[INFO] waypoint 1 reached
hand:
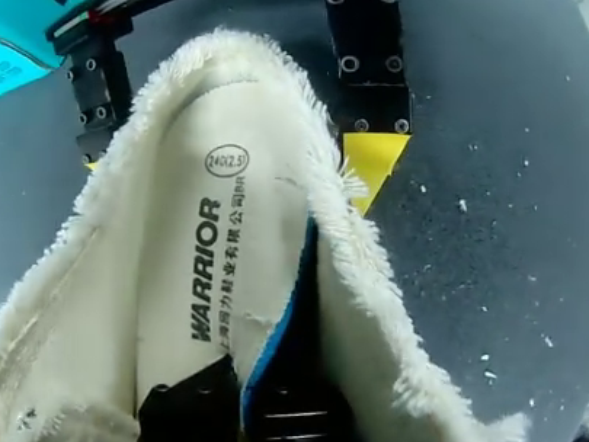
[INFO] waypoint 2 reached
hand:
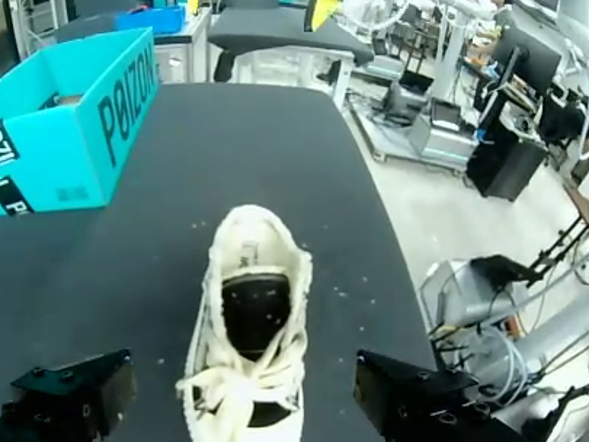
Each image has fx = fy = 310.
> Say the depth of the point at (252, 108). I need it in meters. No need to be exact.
0.60 metres from the camera.
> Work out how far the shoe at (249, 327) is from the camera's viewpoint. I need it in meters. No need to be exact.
Roughly 0.23 metres.
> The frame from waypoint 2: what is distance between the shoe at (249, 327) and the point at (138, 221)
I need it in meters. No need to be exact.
Looks like 0.22 metres.
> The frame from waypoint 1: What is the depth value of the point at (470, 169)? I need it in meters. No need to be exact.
Looks like 0.12 metres.
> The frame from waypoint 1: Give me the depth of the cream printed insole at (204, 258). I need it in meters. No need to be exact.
That's 0.10 metres.
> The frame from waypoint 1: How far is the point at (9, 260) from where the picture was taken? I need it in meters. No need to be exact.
That's 0.14 metres.
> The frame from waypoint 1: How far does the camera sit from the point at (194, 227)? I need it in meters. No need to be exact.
0.10 metres or so.
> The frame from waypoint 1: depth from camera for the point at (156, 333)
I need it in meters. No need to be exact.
0.09 metres.
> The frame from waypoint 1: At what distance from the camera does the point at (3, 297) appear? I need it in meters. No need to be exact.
Depth: 0.14 metres.
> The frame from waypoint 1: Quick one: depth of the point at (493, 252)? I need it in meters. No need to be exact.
I'd say 0.11 metres.
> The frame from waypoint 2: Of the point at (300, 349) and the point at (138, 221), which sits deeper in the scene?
That's the point at (138, 221).
